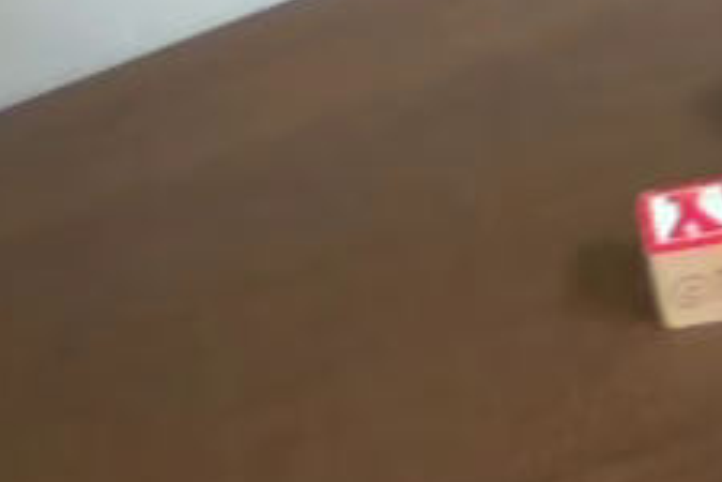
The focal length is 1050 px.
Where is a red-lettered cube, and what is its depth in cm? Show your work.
Position in the image: (701, 236)
Endpoints: (690, 183), (716, 319)
Size in pixels = √((716 - 690)² + (319 - 183)²) = 138 px
True size ≈ 4.1 cm
Distance = focal length × true size / size in pixels = 1050 × 4.1 / 138 = 31.2 cm
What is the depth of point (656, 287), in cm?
31.3
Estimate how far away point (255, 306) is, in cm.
39.9
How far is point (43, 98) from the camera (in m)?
0.646
